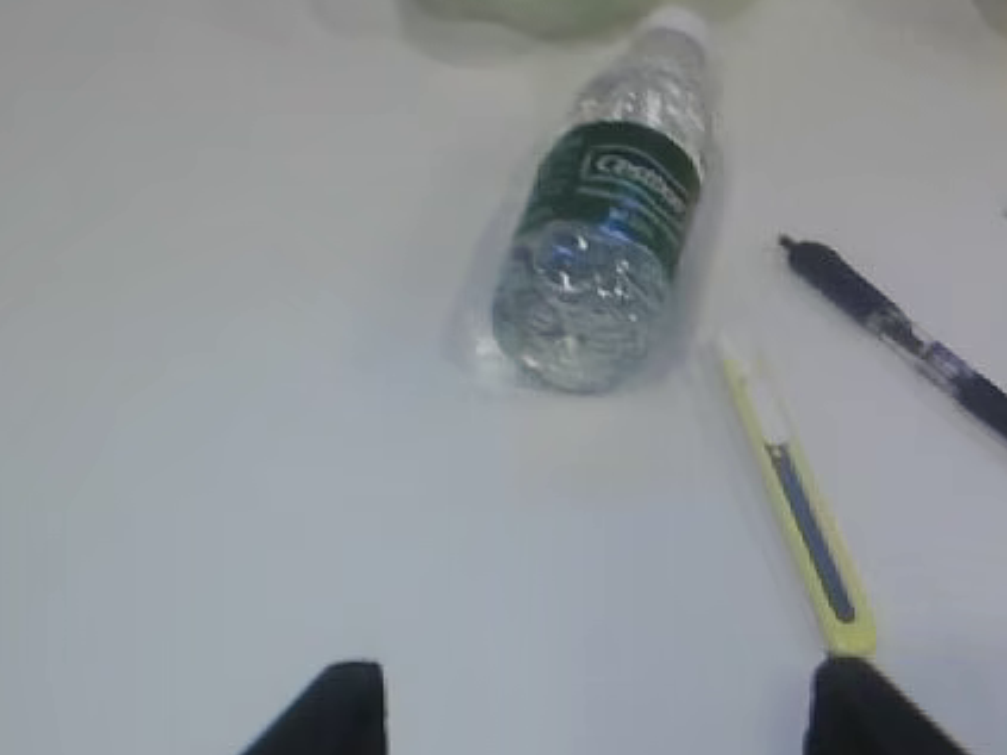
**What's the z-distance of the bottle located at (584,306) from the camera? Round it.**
approximately 0.39 meters

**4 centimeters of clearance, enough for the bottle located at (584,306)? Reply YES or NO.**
NO

